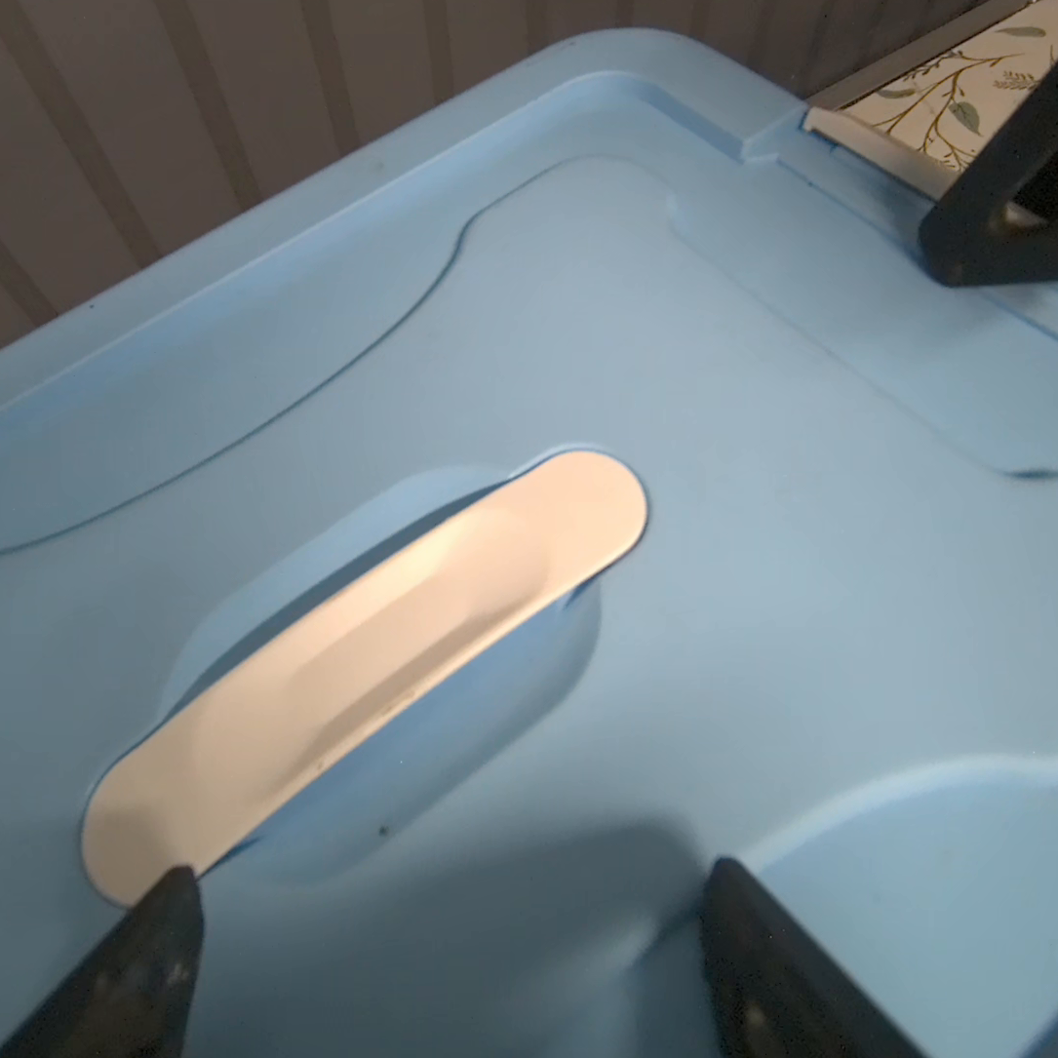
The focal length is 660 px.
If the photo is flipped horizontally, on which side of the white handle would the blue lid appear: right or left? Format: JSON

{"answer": "left"}

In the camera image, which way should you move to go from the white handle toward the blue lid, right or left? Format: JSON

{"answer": "right"}

